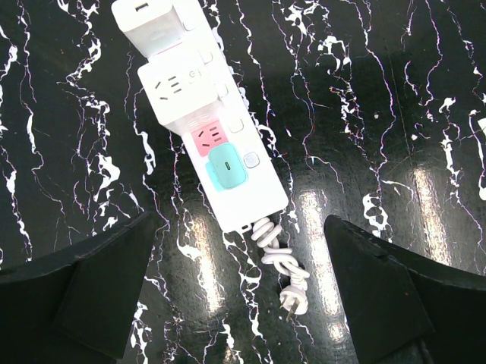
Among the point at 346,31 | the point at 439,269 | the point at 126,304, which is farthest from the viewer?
the point at 346,31

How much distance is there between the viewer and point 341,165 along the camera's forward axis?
341 mm

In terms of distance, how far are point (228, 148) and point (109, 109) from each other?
0.593 ft

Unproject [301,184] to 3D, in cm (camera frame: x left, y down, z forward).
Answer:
(-6.6, 0.0, 34.3)

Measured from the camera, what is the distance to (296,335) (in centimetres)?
33.9

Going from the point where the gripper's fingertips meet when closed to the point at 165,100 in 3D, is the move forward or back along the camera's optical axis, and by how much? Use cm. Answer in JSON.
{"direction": "forward", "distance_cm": 11.4}

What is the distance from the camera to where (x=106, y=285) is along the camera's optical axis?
97mm

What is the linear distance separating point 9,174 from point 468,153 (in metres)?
0.55

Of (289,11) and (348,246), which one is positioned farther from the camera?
(289,11)

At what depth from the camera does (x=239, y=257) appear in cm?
34.5

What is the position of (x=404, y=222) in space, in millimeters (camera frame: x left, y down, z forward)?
(-183, 43, 335)

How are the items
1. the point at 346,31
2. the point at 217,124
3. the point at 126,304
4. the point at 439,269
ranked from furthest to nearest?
the point at 346,31 > the point at 217,124 > the point at 126,304 > the point at 439,269

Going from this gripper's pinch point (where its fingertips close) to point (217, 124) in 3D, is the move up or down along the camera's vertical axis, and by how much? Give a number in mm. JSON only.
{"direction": "up", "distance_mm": 85}

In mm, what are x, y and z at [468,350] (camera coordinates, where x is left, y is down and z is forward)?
(-46, 34, 60)

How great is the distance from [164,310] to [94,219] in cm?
13.9

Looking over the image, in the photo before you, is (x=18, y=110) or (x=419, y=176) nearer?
(x=419, y=176)

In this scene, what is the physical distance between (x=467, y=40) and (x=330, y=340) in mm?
379

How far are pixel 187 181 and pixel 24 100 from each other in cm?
23.1

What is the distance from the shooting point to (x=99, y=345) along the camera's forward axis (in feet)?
0.31

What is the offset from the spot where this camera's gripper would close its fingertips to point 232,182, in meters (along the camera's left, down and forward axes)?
(0.009, -0.022, 0.130)

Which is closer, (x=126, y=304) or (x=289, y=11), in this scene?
(x=126, y=304)

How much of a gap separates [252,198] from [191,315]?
0.16 meters

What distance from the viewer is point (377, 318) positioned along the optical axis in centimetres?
9.3

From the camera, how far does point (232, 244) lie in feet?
1.14

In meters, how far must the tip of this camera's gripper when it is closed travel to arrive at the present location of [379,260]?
0.07

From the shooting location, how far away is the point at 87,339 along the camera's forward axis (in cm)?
8.6

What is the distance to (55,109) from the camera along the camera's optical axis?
14.28 inches
